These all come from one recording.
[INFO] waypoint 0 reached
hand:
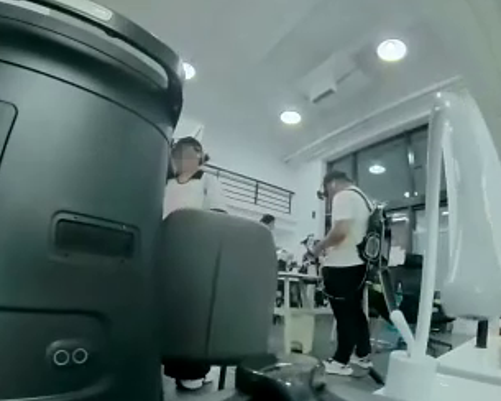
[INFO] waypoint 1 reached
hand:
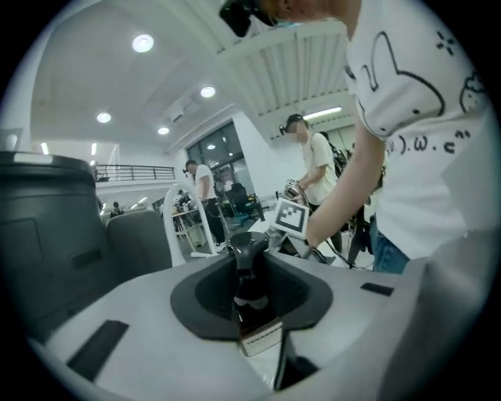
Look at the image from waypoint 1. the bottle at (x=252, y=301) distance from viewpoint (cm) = 10
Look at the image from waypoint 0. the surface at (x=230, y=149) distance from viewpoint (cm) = 664
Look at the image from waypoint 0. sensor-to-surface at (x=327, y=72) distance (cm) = 489
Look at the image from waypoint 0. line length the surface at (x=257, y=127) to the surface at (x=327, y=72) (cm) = 249
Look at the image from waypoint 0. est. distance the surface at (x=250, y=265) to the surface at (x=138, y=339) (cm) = 36
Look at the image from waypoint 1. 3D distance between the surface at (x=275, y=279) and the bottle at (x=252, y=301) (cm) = 4
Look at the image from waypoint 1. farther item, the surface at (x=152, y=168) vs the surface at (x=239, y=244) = surface at (x=152, y=168)
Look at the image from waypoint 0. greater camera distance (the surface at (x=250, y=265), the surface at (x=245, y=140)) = surface at (x=245, y=140)
